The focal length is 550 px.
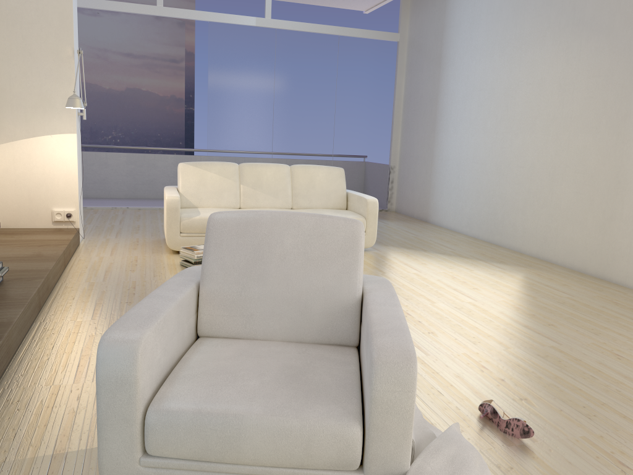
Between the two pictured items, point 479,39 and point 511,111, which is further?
point 479,39

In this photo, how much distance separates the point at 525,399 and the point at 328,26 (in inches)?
280

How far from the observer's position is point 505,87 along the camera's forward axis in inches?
251

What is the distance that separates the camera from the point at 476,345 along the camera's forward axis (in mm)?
3224

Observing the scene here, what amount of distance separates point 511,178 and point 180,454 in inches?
219

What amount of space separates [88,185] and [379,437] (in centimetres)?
838

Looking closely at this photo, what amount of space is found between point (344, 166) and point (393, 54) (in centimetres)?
195

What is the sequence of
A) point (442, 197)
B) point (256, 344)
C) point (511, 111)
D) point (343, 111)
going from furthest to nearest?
point (343, 111) → point (442, 197) → point (511, 111) → point (256, 344)

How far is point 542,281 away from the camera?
16.0ft

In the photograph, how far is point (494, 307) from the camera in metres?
4.02

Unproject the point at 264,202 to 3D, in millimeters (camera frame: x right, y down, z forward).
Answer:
(-566, -378, 5938)

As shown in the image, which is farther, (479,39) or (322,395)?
(479,39)

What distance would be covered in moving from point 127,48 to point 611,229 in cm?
1164

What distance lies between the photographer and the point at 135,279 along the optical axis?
428 cm

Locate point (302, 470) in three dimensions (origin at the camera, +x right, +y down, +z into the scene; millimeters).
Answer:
(-40, 671, 1581)

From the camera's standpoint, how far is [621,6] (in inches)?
190

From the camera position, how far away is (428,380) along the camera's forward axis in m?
2.71

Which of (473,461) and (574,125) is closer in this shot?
(473,461)

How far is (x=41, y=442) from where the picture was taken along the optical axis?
79.7 inches

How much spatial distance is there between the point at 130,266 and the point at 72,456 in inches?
113

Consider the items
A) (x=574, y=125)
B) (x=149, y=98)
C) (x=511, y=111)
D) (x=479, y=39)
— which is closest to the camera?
(x=574, y=125)

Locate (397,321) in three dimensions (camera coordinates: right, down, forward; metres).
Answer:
(0.26, 0.27, 1.78)

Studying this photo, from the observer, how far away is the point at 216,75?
318 inches
